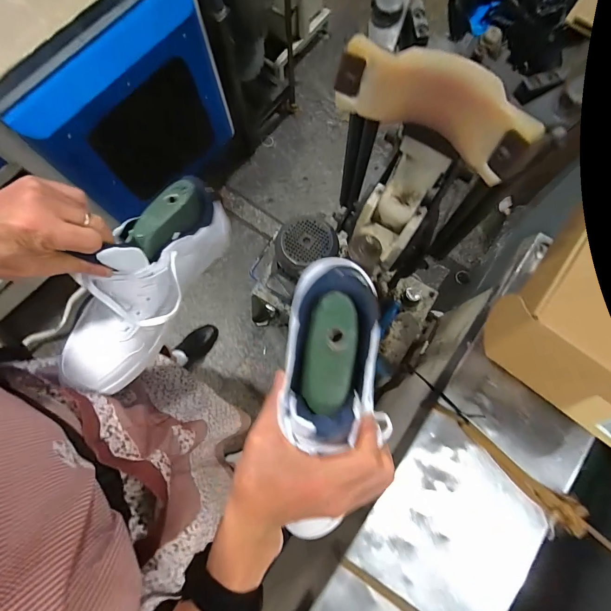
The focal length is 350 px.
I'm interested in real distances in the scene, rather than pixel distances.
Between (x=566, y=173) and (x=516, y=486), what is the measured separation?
105.6 cm

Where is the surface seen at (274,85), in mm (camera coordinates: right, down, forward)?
(-130, -915, 1438)

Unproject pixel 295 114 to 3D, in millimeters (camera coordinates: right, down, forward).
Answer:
(-41, -821, 1488)

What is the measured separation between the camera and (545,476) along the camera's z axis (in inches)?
21.65

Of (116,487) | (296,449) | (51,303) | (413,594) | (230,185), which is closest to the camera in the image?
(296,449)

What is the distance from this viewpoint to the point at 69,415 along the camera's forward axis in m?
0.363

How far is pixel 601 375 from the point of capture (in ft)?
1.284

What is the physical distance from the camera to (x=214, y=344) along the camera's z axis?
1285 mm

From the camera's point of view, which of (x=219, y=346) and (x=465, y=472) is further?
(x=219, y=346)

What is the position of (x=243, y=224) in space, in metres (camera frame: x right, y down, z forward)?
(-0.250, -0.326, 1.386)

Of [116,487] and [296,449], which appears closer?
[296,449]

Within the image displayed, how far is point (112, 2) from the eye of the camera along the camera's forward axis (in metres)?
0.672

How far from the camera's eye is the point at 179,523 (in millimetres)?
396

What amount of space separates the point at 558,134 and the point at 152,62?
82.7 centimetres

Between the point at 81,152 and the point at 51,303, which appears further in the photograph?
the point at 51,303

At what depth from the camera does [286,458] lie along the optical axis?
0.926 ft

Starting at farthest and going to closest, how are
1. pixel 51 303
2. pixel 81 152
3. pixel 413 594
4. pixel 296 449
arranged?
pixel 51 303
pixel 81 152
pixel 413 594
pixel 296 449

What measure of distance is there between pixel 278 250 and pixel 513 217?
3.168 ft

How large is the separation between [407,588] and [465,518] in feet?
0.444

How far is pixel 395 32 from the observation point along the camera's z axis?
355 mm

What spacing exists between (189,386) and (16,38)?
0.803m

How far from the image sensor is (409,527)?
537 millimetres

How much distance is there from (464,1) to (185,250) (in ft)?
4.972
